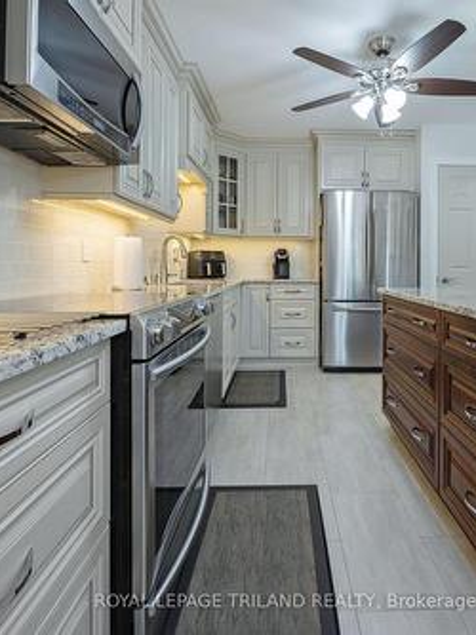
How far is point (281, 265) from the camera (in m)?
5.625
